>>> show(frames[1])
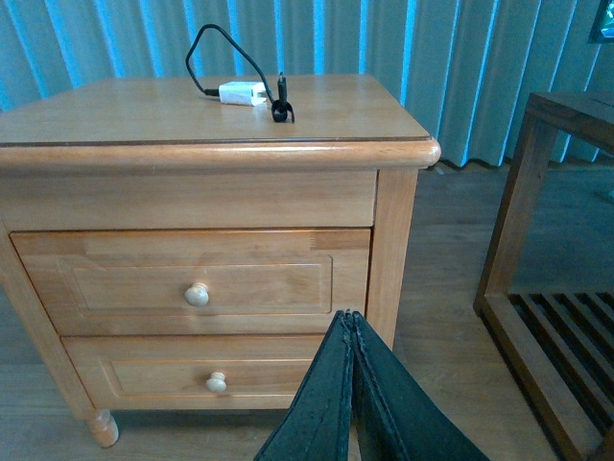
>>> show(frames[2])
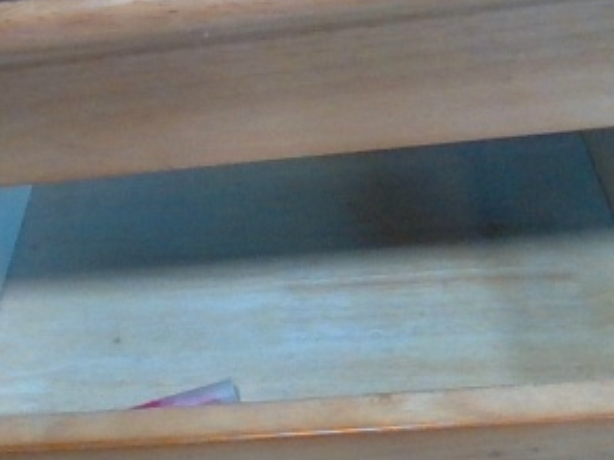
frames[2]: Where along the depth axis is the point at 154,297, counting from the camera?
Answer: 44.9 cm
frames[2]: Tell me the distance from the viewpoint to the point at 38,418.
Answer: 27.0 cm
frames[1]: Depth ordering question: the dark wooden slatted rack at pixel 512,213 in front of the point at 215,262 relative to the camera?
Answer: no
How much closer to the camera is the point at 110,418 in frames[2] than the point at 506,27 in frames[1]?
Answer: 100.5 cm
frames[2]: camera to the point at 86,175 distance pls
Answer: 34.6 cm
